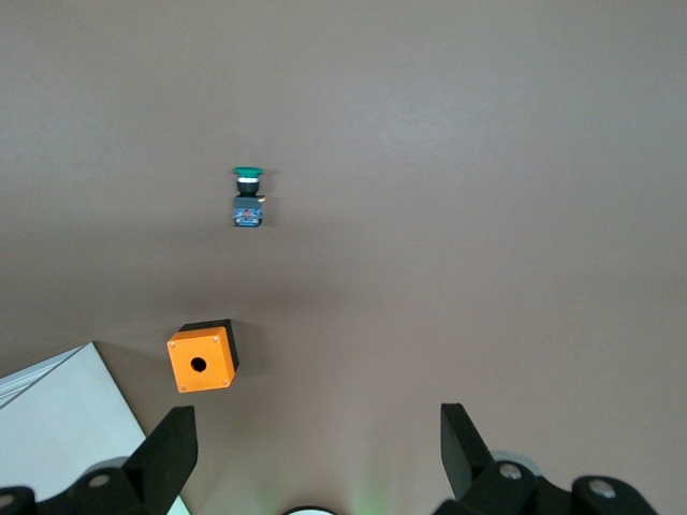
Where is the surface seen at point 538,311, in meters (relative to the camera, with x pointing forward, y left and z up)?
(0.623, -0.289, -0.079)

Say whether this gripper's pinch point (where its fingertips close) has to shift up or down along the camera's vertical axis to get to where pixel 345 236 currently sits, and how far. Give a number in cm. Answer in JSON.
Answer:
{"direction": "up", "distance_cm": 9.2}

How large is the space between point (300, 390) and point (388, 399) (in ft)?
0.455

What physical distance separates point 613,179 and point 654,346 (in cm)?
27.3

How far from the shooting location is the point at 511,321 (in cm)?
62.6

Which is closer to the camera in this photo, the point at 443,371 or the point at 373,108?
the point at 373,108

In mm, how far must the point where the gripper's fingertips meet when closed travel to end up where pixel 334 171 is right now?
445

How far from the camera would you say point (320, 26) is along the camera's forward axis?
1.733 ft

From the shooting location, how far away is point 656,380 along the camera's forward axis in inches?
25.66

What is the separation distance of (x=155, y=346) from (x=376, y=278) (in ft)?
1.143

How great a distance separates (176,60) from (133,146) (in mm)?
127

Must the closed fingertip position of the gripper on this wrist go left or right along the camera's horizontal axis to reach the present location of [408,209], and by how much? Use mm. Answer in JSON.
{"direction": "right", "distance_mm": 98}

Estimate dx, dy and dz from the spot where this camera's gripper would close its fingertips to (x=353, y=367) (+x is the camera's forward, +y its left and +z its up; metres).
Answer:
(0.475, -0.022, -0.107)

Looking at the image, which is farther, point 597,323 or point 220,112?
point 597,323

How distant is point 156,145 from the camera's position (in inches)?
21.98

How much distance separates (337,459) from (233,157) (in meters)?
0.500

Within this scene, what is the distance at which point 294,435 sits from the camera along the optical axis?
66.4 centimetres

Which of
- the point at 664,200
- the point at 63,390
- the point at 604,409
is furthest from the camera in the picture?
the point at 604,409

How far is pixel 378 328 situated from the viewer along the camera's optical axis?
0.624m

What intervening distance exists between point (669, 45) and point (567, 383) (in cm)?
49.4

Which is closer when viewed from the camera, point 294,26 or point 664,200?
point 294,26

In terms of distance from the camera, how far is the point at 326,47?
1.753 feet

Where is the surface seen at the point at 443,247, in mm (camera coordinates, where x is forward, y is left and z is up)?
(598, -140, 17)

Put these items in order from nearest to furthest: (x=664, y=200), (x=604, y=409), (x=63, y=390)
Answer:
(x=63, y=390), (x=664, y=200), (x=604, y=409)

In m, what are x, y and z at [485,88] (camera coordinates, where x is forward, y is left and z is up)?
(0.549, -0.185, 0.227)

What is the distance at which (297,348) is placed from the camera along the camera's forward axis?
630mm

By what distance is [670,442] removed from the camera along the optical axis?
0.678 metres
